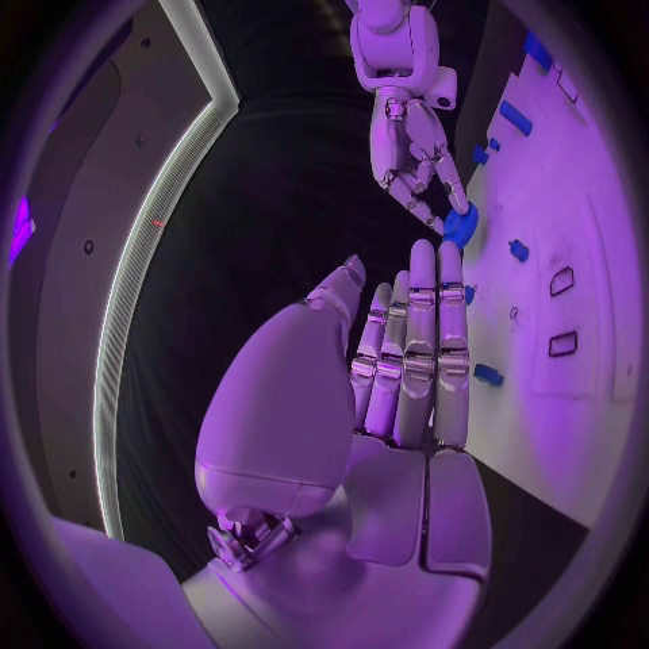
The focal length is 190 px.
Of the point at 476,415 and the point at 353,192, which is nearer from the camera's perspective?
the point at 476,415

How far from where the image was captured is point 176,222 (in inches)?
31.28

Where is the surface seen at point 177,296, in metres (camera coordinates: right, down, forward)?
(-0.696, -0.108, 0.680)

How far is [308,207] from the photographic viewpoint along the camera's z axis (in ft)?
2.138

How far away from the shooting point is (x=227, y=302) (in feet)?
2.062

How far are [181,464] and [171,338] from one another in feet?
1.491

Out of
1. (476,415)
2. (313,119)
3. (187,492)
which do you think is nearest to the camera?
(476,415)

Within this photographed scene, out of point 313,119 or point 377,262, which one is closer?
point 377,262

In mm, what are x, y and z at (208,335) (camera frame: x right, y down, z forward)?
(-455, 31, 616)

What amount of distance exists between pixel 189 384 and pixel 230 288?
1.144 feet

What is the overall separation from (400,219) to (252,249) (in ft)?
1.875

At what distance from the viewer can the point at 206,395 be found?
57.4 cm

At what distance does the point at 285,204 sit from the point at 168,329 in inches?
27.28

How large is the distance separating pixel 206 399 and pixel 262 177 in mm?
804

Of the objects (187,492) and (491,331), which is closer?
(491,331)

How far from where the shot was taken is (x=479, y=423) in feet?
0.452

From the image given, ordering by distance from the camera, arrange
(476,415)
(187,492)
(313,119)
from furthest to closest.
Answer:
1. (313,119)
2. (187,492)
3. (476,415)

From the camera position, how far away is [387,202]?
608 millimetres

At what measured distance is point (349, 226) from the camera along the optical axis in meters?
0.609

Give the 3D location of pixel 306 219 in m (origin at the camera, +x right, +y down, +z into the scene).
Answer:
(-0.082, -0.318, 0.643)

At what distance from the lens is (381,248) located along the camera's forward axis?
1.908 feet

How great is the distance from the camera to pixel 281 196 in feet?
2.246

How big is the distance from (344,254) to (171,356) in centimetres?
79.9
